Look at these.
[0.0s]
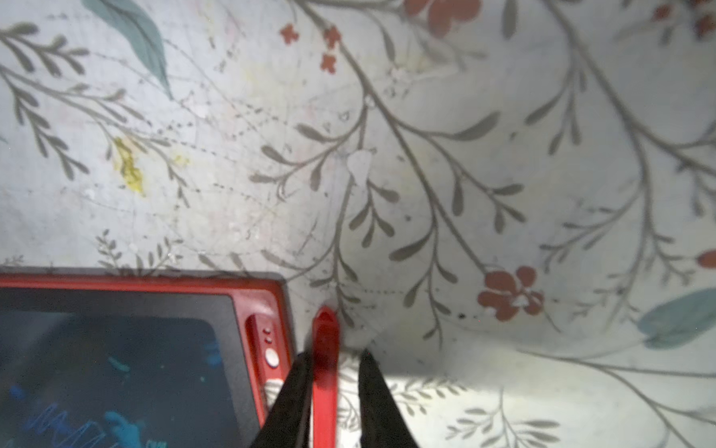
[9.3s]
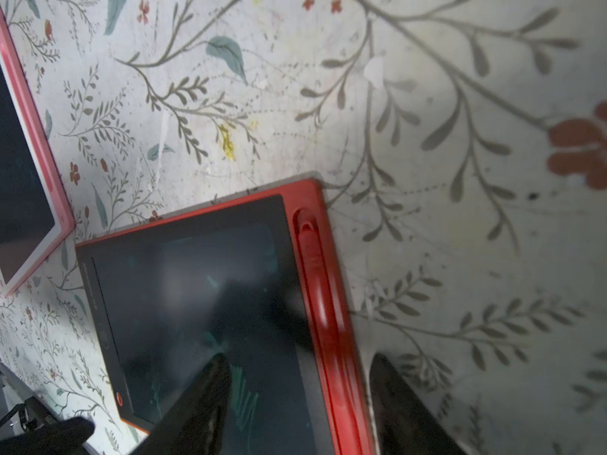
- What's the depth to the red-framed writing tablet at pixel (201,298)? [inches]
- About 5.3 inches
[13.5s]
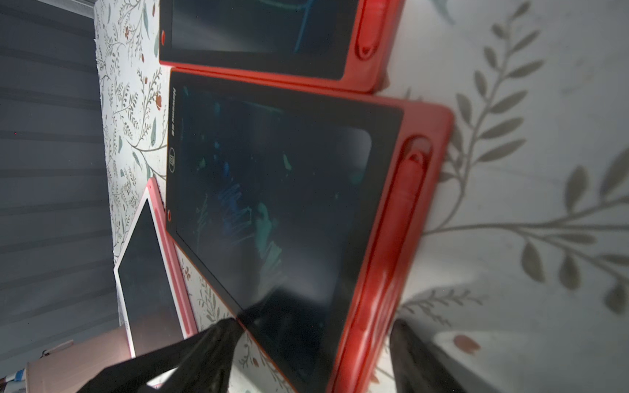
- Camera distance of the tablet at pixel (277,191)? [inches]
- About 4.6 inches
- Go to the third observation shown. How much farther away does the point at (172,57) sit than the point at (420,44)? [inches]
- About 4.2 inches
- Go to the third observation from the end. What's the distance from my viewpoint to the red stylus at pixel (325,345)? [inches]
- About 3.6 inches
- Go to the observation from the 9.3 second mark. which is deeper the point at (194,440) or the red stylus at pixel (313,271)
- The red stylus at pixel (313,271)
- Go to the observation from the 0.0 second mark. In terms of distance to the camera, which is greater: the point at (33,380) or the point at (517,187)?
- The point at (33,380)
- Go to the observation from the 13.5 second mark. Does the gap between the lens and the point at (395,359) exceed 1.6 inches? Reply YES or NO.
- YES
